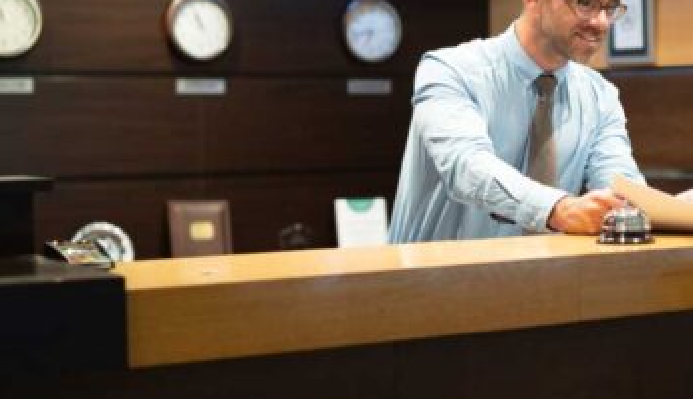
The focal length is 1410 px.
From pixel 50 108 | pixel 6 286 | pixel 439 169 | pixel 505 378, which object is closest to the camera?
pixel 6 286

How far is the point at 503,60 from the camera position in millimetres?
3075

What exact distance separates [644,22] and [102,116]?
8.49 feet

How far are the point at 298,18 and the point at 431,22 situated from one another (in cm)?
78

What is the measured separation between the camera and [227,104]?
7.09 m

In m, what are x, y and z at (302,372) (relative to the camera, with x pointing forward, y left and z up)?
(1.91, 0.06, -0.23)

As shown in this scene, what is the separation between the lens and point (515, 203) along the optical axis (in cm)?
255

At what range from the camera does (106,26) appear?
6.82 metres

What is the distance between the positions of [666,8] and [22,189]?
495 cm

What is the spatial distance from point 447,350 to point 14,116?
4965 millimetres

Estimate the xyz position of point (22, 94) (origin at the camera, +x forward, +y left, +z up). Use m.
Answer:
(6.67, 1.47, 0.48)

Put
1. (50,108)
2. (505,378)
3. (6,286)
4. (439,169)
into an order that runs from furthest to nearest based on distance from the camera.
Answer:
(50,108), (439,169), (505,378), (6,286)

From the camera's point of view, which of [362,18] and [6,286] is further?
[362,18]

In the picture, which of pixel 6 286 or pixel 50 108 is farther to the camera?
pixel 50 108

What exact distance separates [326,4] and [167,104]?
39.4 inches

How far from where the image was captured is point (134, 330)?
1.74 metres

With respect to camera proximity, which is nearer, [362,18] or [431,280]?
[431,280]

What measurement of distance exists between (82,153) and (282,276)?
5099 millimetres

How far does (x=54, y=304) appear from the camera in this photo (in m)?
1.68

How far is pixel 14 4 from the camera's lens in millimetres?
6635

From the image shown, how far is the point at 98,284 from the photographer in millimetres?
1701

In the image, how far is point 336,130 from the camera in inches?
291

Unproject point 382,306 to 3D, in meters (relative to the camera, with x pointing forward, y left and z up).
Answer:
(1.91, -0.05, -0.14)
